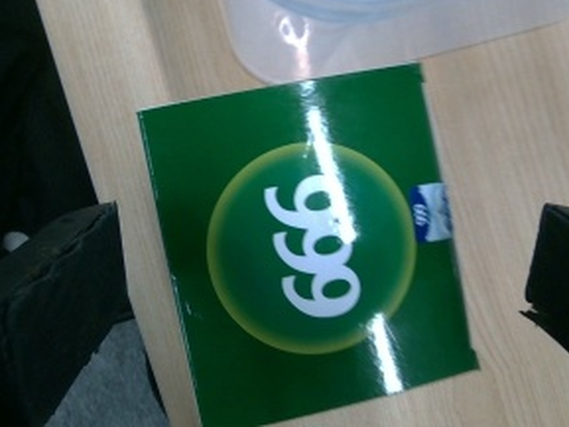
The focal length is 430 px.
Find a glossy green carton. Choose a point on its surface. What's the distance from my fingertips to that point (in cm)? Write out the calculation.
Where the fingertips would meet: at (320, 215), depth ≈ 11.2 cm
Glossy green carton: at (304, 209), depth ≈ 11.1 cm
Forward = object depth - fingertip depth = 11.1 - 11.2 = -0.1 cm
Right of the fingertips ≈ -0.4 cm
Down from the fingertips ≈ -0.2 cm
Distance = √(forward² + right² + down²) = √((-0.1)² + (-0.4)² + (-0.2)²) = 0.5 cm
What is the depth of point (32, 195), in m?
0.27
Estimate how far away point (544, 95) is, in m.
0.21
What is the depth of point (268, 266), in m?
0.11
